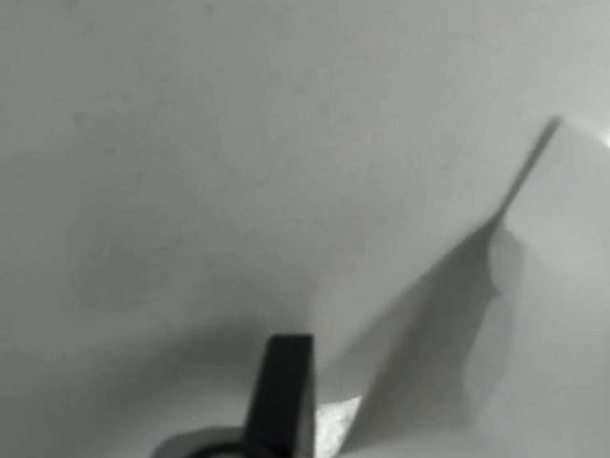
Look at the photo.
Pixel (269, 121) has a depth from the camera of 15.9 centimeters.
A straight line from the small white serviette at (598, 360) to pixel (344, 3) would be 7.8 centimeters long.
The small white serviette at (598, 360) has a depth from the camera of 17.3 centimeters.
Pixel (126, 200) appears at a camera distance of 15.9 centimeters.
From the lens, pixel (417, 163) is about 16.3 centimeters away.
